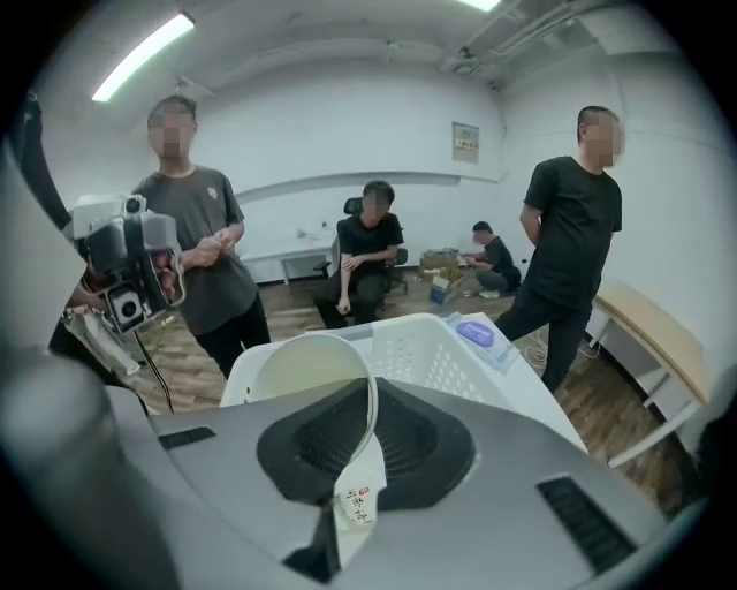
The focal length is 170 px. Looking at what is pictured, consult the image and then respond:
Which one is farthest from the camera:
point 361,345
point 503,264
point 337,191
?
point 337,191

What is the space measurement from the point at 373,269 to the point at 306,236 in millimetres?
1130

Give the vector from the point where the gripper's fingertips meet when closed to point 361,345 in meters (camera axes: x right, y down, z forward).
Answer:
(-0.002, 0.008, 0.097)

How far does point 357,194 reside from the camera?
7.004 feet

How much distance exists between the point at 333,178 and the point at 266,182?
891 mm

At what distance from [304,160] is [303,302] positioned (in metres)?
1.824

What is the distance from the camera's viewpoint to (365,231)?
1.230m

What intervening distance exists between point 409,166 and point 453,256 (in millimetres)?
1415

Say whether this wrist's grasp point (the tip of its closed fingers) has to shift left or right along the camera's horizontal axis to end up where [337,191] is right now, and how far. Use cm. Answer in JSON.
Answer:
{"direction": "left", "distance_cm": 40.0}

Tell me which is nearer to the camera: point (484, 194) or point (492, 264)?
point (492, 264)

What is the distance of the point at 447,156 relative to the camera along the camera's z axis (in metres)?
1.886

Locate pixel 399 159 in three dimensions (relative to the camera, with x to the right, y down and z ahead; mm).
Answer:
(384, -1722, 1899)

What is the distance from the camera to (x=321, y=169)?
1.891m

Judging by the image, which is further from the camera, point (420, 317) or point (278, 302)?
point (278, 302)

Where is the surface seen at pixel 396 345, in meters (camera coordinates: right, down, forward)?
(0.035, 0.065, 0.217)

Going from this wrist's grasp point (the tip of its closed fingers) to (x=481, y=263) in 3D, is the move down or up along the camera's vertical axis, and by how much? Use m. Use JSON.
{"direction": "up", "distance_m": 0.424}

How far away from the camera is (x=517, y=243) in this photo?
2005 millimetres

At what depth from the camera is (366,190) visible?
1025 millimetres

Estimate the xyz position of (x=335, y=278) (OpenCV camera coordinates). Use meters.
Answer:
(-0.266, -0.128, 1.382)

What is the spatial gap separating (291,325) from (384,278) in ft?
3.760

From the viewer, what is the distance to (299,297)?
2.308 m

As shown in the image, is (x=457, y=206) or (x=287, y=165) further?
(x=457, y=206)

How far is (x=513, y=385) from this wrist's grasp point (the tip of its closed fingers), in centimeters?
42.2

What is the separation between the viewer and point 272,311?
6.765 ft

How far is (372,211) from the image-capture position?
1083 millimetres

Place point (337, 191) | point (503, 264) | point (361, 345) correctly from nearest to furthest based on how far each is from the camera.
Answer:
1. point (361, 345)
2. point (503, 264)
3. point (337, 191)

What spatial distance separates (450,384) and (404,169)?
250.7 cm
